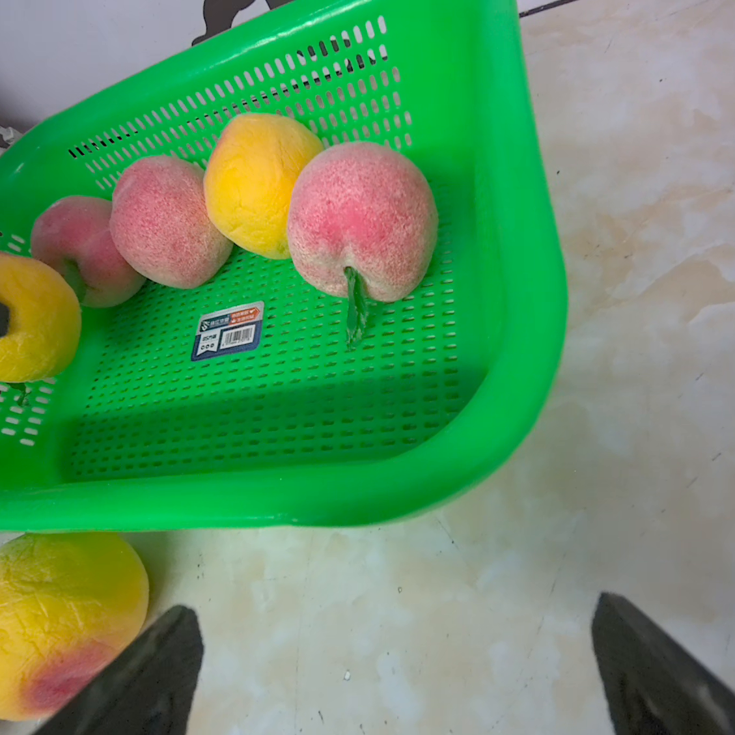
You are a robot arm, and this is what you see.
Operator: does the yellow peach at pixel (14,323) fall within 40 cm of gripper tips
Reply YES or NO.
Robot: YES
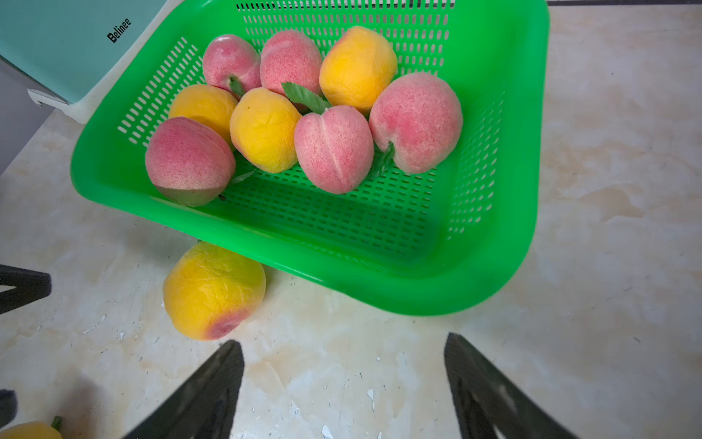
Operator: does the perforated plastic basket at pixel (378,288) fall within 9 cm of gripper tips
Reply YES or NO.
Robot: YES
